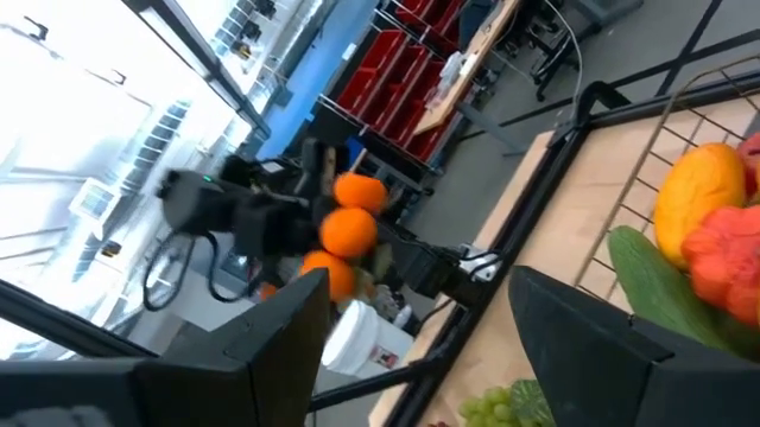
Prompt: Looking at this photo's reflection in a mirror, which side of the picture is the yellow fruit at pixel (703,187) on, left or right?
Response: Left.

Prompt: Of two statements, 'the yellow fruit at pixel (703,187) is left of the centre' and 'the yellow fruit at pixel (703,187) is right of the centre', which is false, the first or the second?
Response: The first.

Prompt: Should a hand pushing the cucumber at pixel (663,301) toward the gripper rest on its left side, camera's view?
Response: No.

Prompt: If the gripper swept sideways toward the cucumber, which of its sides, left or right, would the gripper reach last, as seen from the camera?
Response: Right.

